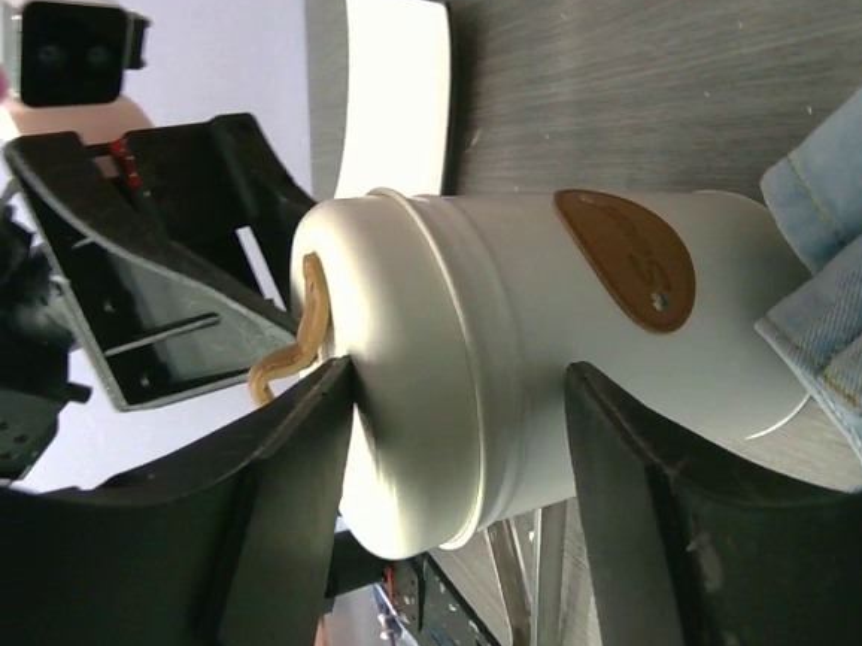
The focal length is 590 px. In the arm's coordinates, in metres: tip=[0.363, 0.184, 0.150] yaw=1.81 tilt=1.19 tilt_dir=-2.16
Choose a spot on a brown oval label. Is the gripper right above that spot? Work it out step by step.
Brown oval label: pixel (637, 255)
Where the gripper would land: (788, 324)
Offset right in the picture ≈ 0.007 m (measured parallel to the ground, though from here the point appears left of the landing spot)
Offset up in the picture ≈ 0.028 m
Picture right, in the arm's axes = (cos(yaw), sin(yaw)) = (cos(1.81), sin(1.81)) = (-0.237, 0.972)
Picture up, in the arm's axes = (-sin(yaw), cos(yaw)) = (-0.972, -0.237)
Move = offset right · picture right + offset up · picture up = 0.007 · (-0.237, 0.972) + 0.028 · (-0.972, -0.237) = (-0.029, 0.000) m
Target = tip + move = (0.363, 0.184) + (-0.029, 0.000) = (0.334, 0.184) m
Length of the move = √((-0.029)² + 0.000²) = 0.029 m
Lined up (within 0.02 m)? 0.029 ≥ 0.02, so no
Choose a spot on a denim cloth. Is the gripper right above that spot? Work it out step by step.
Denim cloth: pixel (859, 200)
Where the gripper would land: (788, 324)
Offset right in the picture ≈ 0.045 m
Offset up in the picture ≈ 0.044 m
Picture right, in the arm's axes = (cos(yaw), sin(yaw)) = (cos(1.81), sin(1.81)) = (-0.237, 0.972)
Picture up, in the arm's axes = (-sin(yaw), cos(yaw)) = (-0.972, -0.237)
Move = offset right · picture right + offset up · picture up = 0.045 · (-0.237, 0.972) + 0.044 · (-0.972, -0.237) = (-0.053, 0.033) m
Target = tip + move = (0.363, 0.184) + (-0.053, 0.033) = (0.310, 0.217) m
Length of the move = √((-0.053)² + 0.033²) = 0.062 m
Lined up (within 0.02 m)? 0.062 ≥ 0.02, so no
